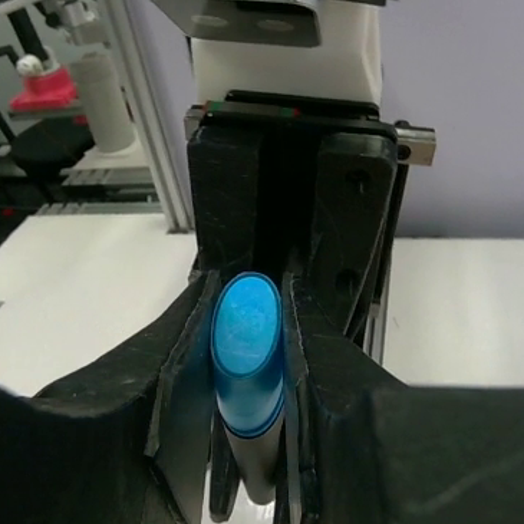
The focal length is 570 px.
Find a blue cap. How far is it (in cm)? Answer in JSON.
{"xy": [249, 312], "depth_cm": 12.1}
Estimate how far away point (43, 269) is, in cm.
83.4
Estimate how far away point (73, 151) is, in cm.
175.5
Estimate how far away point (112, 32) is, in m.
0.71
